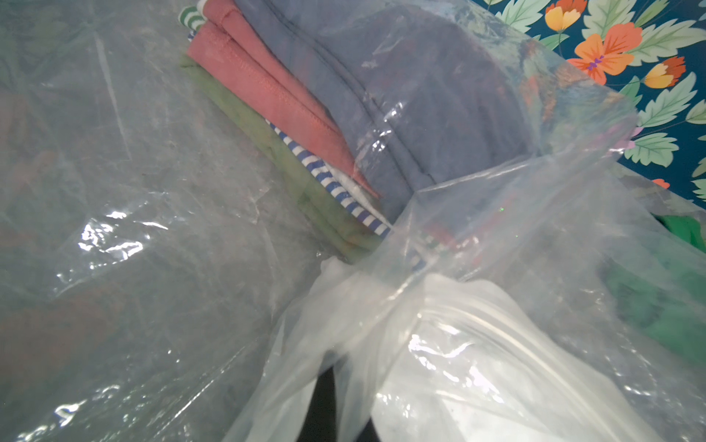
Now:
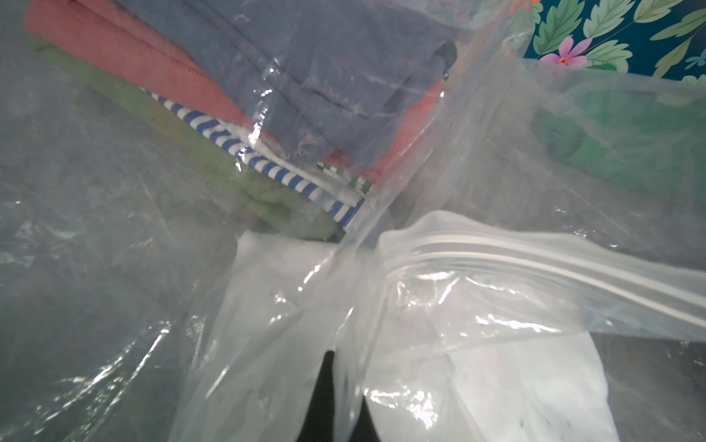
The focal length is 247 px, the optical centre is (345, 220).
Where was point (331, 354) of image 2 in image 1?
on the gripper
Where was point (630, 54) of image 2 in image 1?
[676, 148]
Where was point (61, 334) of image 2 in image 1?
[186, 337]
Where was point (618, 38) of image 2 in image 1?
[668, 132]
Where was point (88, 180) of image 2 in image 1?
[210, 195]
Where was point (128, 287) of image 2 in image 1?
[241, 302]
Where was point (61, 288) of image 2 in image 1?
[187, 293]
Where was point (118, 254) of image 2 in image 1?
[233, 269]
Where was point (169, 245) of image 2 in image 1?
[275, 268]
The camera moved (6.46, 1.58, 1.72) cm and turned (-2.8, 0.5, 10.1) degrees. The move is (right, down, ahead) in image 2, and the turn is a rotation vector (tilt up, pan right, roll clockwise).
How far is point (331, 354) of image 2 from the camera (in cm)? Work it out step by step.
In image 1: it moves with the camera, so can't triangulate
Depth ≈ 8.8 cm
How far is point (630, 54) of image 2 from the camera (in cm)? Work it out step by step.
In image 1: (676, 148)
Lens distortion: small, but non-square pixels can throw off triangulation
Depth ≈ 35.6 cm
